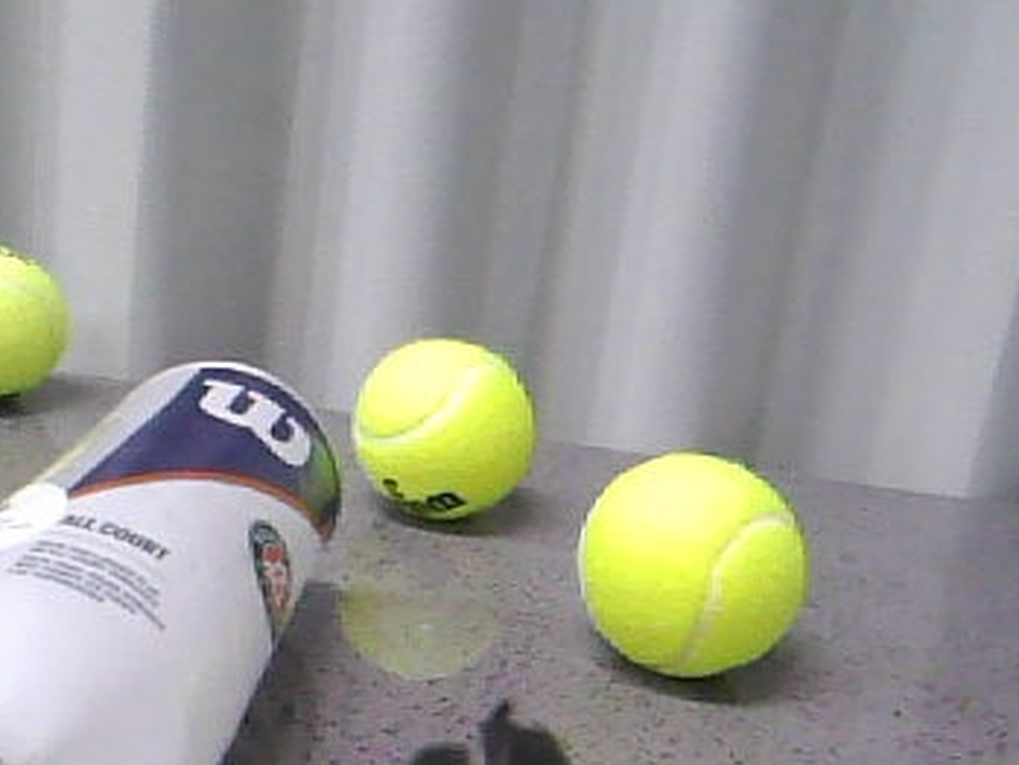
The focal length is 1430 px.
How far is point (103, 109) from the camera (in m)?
0.643
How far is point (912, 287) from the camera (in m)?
0.656
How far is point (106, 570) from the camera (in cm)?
27.9
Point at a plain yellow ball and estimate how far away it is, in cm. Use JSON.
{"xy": [693, 550], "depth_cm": 40.3}
